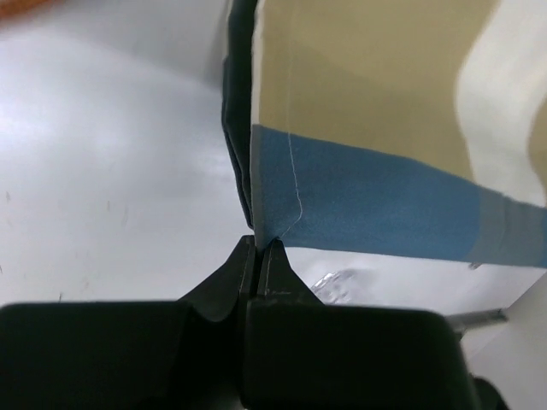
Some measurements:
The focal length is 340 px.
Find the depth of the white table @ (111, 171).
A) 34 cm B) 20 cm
B) 20 cm
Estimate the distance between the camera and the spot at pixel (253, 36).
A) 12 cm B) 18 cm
B) 18 cm
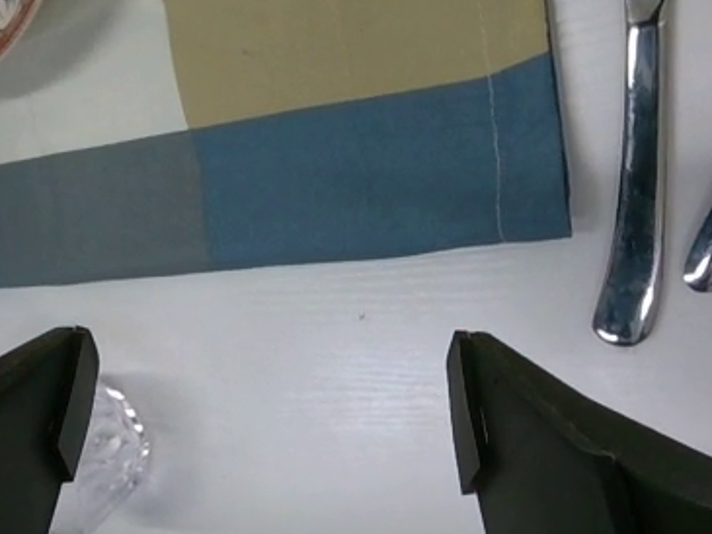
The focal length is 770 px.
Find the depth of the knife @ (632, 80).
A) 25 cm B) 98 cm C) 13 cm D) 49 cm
A) 25 cm
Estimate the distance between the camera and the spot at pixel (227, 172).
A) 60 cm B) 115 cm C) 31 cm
C) 31 cm
